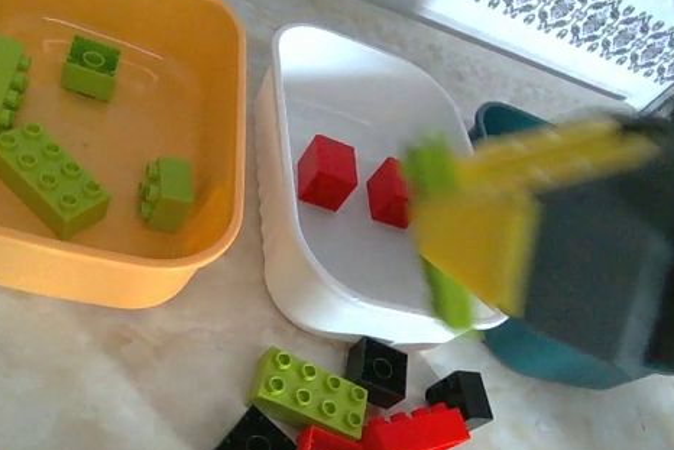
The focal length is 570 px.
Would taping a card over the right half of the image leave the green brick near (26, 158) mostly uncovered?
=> yes
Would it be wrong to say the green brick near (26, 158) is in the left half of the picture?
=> no
